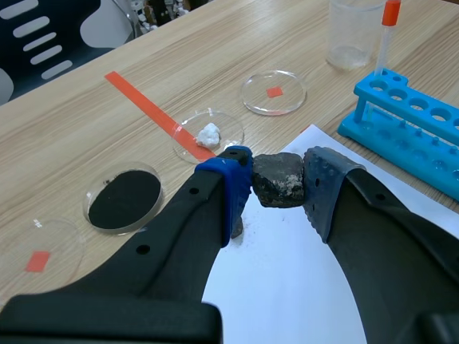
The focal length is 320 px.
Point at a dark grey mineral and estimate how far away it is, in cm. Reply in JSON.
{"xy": [277, 175], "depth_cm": 13.6}
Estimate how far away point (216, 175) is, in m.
0.111
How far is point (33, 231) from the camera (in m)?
0.338
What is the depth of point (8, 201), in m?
0.366
